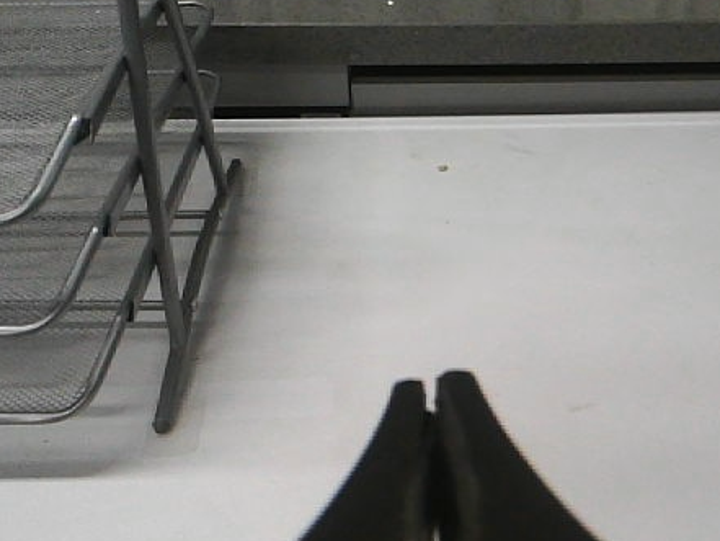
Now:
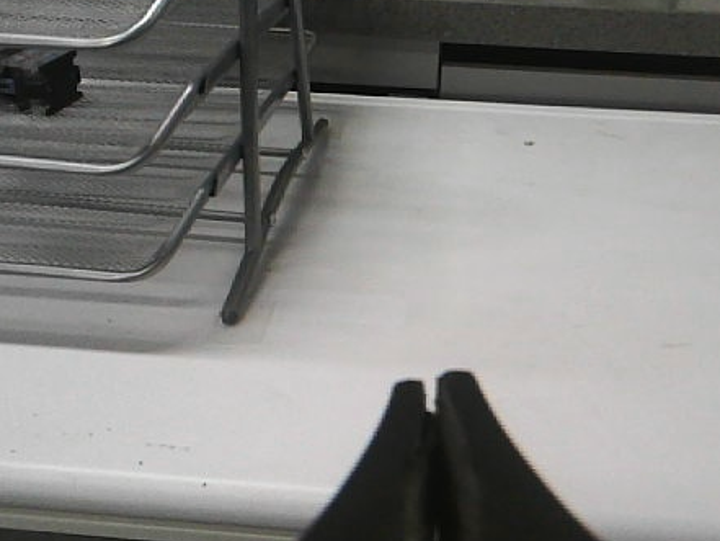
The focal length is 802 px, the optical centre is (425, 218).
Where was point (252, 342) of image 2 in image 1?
[187, 451]
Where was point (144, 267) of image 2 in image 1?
[71, 405]
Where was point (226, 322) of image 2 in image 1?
[159, 432]
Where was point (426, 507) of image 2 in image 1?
on the gripper
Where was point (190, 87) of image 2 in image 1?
[95, 232]
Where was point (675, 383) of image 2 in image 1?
[583, 451]
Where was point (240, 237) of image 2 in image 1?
[164, 323]
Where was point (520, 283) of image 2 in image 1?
[439, 348]
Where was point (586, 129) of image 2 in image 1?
[498, 144]
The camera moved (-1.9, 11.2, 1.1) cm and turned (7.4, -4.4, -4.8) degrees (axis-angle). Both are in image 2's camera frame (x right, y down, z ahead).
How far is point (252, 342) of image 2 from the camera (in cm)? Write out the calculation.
Match in image 1: (187, 451)
Lens distortion: small
Corrected for the turn = (187, 451) rotated by (-7.4, 4.4, 4.8) degrees = (220, 543)
Shift in y = 543 - 342 = 201 px
Pixels from centre = 543 - 218 = 325 px
Depth = (focal length * move down - pixels from centre * move ahead) / shift = (802 * 11.2 - 325 * 1.1) / 201 = (8982.4 - 357.5) / 201 = 8624.9 / 201 = 42.9 cm
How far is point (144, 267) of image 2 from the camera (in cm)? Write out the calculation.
Match in image 1: (71, 405)
Lens distortion: small
Corrected for the turn = (71, 405) rotated by (-7.4, 4.4, 4.8) degrees = (112, 482)
Shift in y = 482 - 267 = 215 px
Pixels from centre = 482 - 218 = 264 px
Depth = (focal length * move down - pixels from centre * move ahead) / shift = (802 * 11.2 - 264 * 1.1) / 215 = (8982.4 - 290.4) / 215 = 8692 / 215 = 40.4 cm
